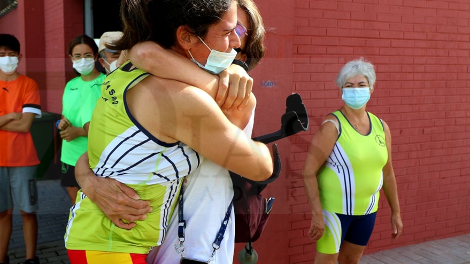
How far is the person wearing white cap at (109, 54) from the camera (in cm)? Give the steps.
Opposite edges: (112, 31), (107, 75)
Actual size: about 39.0 cm
Size in the image = sqrt((112 - 107)^2 + (75 - 31)^2) = 44 px
Focal length: about 500 px
Depth = focal length * actual size / size in the image = 500 * 39.0 / 44 = 443.2 cm
